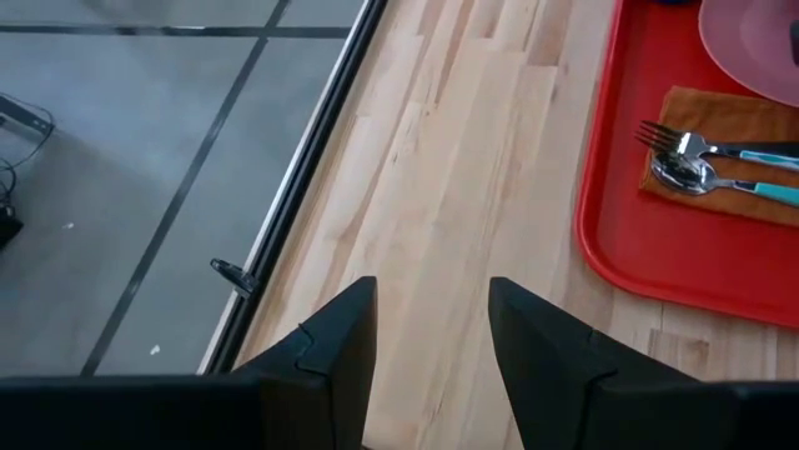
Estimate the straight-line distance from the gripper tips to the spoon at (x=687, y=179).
I'd put it at 15.0 inches.
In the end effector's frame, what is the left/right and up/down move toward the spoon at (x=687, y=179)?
You'd move 10.2 inches right and 1.2 inches down.
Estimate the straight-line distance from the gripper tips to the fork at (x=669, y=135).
I'd put it at 15.8 inches.
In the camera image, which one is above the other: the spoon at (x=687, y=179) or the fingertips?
In the camera image, the spoon at (x=687, y=179) is above the fingertips.
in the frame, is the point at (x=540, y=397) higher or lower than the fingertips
In the frame, the point at (x=540, y=397) appears lower than the fingertips.
